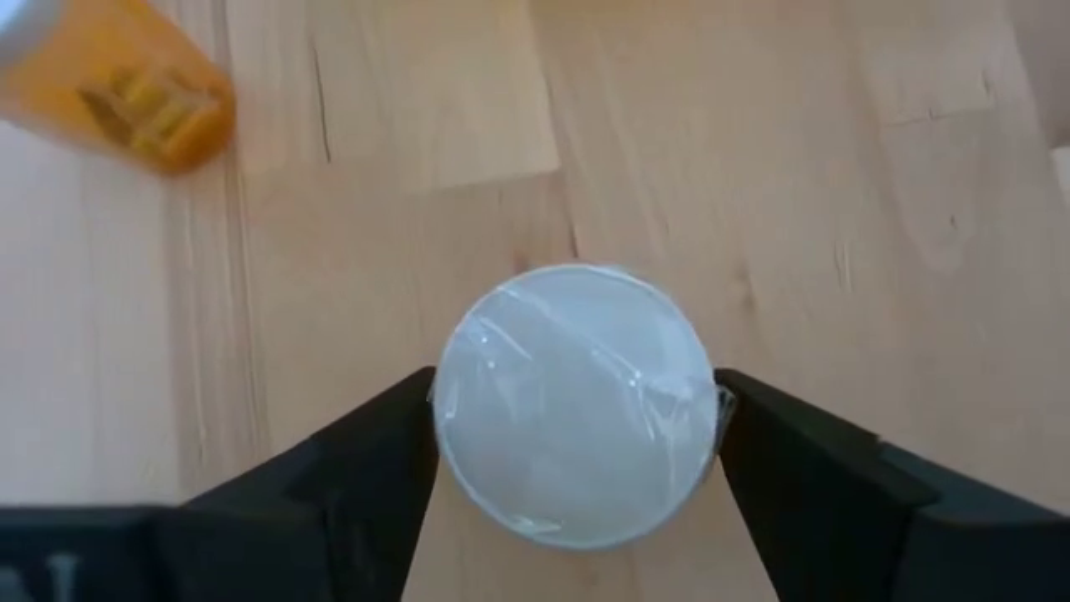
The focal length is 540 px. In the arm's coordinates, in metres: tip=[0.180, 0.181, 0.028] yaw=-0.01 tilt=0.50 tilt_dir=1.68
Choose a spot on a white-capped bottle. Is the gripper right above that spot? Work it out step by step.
White-capped bottle: at (574, 403)
Spot straight below the gripper: (584, 390)
Offset right in the picture ≈ -0.002 m
Offset up in the picture ≈ -0.002 m
Picture right, in the arm's axes = (cos(yaw), sin(yaw)) = (cos(-0.01), sin(-0.01)) = (1.000, -0.010)
Picture up, in the arm's axes = (-sin(yaw), cos(yaw)) = (0.010, 1.000)
Move = offset right × picture right + offset up × picture up = -0.002 × (1.000, -0.010) + (-0.002) × (0.010, 1.000) = (-0.002, -0.002) m
Target = tip + move = (0.180, 0.181) + (-0.002, -0.002) = (0.178, 0.179) m
Length of the move = √((-0.002)² + (-0.002)²) = 0.003 m
Lined up (within 0.02 m)? 0.003 < 0.02, so yes
